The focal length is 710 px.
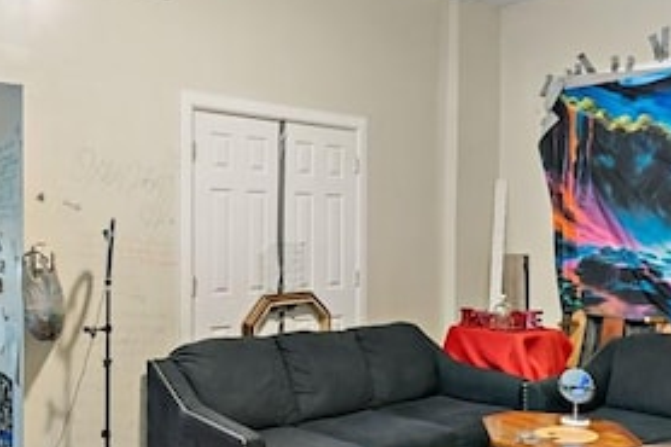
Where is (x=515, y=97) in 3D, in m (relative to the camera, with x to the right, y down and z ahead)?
(1.34, -0.94, 5.48)

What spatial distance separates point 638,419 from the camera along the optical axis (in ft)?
13.0

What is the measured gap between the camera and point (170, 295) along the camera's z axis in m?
3.87

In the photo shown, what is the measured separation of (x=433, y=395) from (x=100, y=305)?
216 cm

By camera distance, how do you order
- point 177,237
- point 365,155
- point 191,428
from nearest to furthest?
1. point 191,428
2. point 177,237
3. point 365,155

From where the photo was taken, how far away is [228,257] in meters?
4.14

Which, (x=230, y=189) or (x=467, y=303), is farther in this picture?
(x=467, y=303)

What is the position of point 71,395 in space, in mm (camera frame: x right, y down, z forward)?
(-1356, 879, 3512)

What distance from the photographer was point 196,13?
4001 millimetres

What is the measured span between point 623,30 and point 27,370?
422cm

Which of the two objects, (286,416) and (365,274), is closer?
(286,416)

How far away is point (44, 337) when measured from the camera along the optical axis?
129 inches

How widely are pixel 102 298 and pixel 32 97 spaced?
3.46ft

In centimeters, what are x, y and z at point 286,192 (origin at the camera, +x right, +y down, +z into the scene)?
(-32, -19, 440)

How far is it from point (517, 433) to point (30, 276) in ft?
7.77

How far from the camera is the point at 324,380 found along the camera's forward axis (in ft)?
13.1

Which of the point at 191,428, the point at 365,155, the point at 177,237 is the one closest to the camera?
the point at 191,428

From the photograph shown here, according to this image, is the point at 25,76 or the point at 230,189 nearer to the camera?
the point at 25,76

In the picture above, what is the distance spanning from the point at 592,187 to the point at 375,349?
6.09 ft

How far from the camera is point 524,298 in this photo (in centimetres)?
527

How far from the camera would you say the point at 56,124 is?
11.3 ft

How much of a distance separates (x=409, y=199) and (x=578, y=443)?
2.40 m

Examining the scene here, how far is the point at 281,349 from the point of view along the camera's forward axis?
4.01 meters
